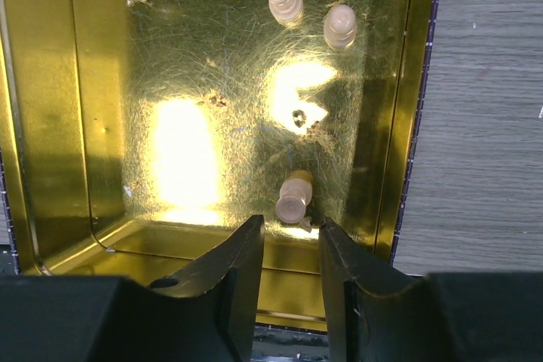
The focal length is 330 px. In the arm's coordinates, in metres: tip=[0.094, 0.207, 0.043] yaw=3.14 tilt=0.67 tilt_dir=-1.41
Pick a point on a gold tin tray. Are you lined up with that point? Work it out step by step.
Gold tin tray: pixel (152, 90)
Where the gripper would land if lowered vertically: (290, 223)
Gap right in the picture ≈ -0.079 m
Gap up in the picture ≈ 0.062 m
Picture right, in the arm's axes = (cos(yaw), sin(yaw)) = (cos(3.14), sin(3.14)) = (-1.000, 0.002)
Picture up, in the arm's axes = (-sin(yaw), cos(yaw)) = (-0.002, -1.000)
Move = gap right × picture right + gap up × picture up = -0.079 × (-1.000, 0.002) + 0.062 × (-0.002, -1.000) = (0.079, -0.062) m
Target = tip + move = (0.094, 0.207) + (0.079, -0.062) = (0.173, 0.145) m
Distance to move = √(0.079² + (-0.062)²) = 0.100 m
Lined up (within 0.02 m)? 0.100 ≥ 0.02, so no
